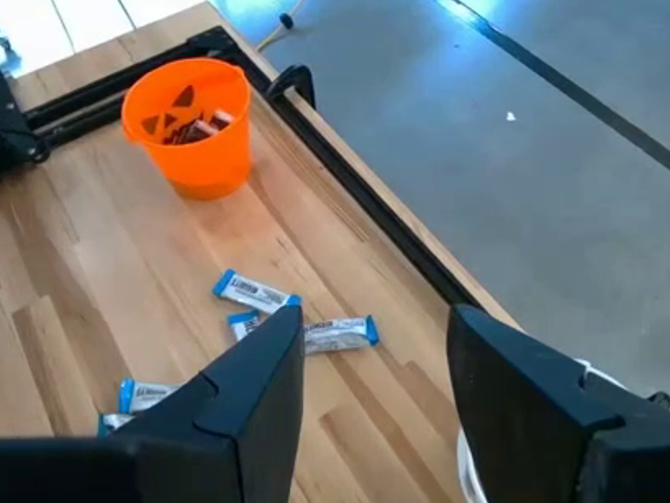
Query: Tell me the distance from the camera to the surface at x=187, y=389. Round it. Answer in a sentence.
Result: Relative to the camera, the surface at x=187, y=389 sits at a depth of 3 in.
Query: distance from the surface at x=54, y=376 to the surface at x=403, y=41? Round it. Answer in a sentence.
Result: The direct distance between the surface at x=54, y=376 and the surface at x=403, y=41 works out to 78 in.
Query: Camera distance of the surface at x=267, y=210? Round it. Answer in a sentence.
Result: The estimated depth of the surface at x=267, y=210 from the camera is 26 in.
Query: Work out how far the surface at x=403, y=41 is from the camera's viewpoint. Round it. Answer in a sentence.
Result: The surface at x=403, y=41 has a depth from the camera of 86 in.
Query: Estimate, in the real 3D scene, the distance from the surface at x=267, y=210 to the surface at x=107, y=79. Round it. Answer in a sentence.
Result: Taking depth into account, the surface at x=267, y=210 and the surface at x=107, y=79 are 14 in apart.
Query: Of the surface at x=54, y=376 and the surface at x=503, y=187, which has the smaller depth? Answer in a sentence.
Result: Between the surface at x=54, y=376 and the surface at x=503, y=187, the lens is nearest to the surface at x=54, y=376.
